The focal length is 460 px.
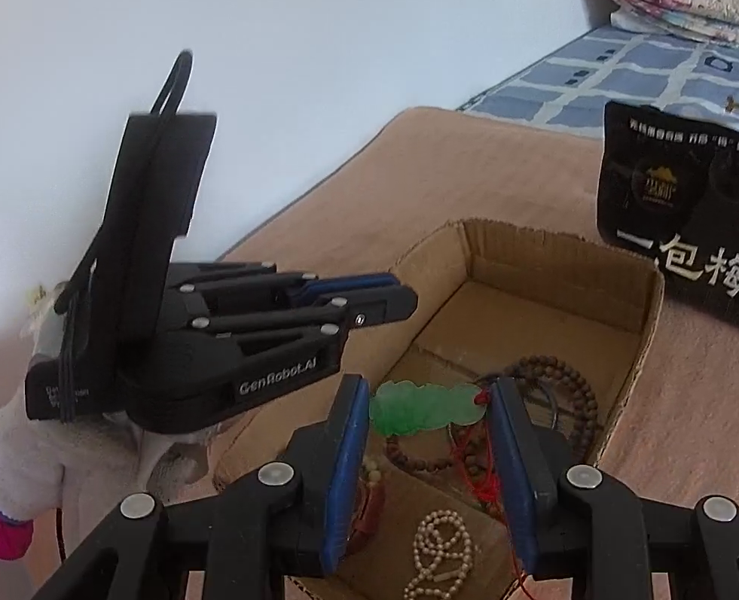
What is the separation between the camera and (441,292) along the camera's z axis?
0.36 metres

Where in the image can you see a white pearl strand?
[437, 564]

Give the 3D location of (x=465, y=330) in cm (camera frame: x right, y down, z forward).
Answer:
(7.1, 2.3, 33.9)

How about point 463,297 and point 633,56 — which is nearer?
point 463,297

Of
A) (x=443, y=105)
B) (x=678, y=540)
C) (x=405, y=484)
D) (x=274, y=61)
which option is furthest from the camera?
(x=443, y=105)

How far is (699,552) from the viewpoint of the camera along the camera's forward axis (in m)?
0.05

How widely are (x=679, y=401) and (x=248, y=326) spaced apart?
10.13 inches

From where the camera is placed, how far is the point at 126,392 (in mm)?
135

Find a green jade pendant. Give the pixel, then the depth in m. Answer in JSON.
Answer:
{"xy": [425, 407], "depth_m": 0.133}

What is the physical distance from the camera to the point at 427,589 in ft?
0.70

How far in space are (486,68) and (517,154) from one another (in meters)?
0.32

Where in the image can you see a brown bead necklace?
[569,391]

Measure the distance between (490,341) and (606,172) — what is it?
14.9 cm

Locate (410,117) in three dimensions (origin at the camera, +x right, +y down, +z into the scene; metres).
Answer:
(0.055, -0.255, 0.615)

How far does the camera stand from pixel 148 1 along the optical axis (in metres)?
0.36

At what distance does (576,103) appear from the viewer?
592 millimetres

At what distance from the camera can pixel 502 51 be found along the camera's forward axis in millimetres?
728

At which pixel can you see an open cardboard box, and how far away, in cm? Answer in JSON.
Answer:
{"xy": [569, 247], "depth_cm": 29.4}

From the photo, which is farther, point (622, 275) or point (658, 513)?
point (622, 275)

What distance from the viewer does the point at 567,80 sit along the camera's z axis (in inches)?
26.89

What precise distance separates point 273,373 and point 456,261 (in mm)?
235
